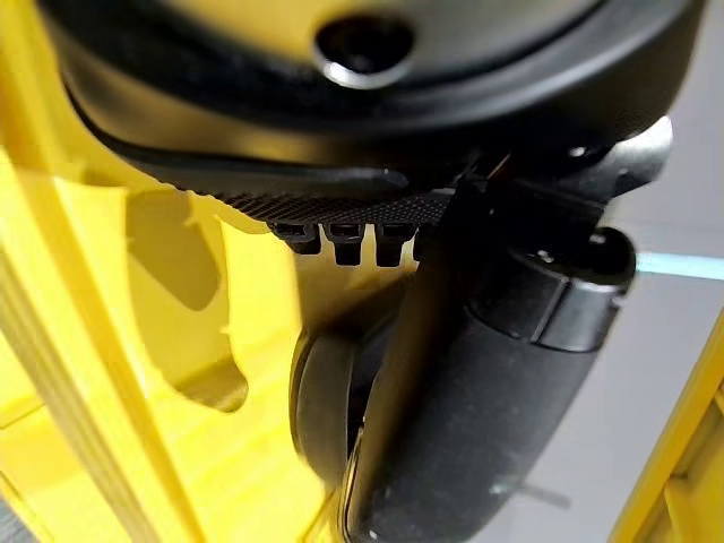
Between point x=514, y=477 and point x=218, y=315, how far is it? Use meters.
I'd say 0.144 m.
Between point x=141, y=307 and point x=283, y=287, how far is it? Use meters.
I'd say 0.073 m.
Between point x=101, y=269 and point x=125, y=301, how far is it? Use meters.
I'd say 0.015 m.
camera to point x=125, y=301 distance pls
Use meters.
About 0.130 m.
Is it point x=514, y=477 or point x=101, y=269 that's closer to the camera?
Point x=514, y=477, it seems.
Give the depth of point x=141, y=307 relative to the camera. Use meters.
It's roughly 0.135 m from the lens.
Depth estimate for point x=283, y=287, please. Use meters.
0.197 m, roughly.
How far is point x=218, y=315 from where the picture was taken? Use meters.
About 0.165 m from the camera.
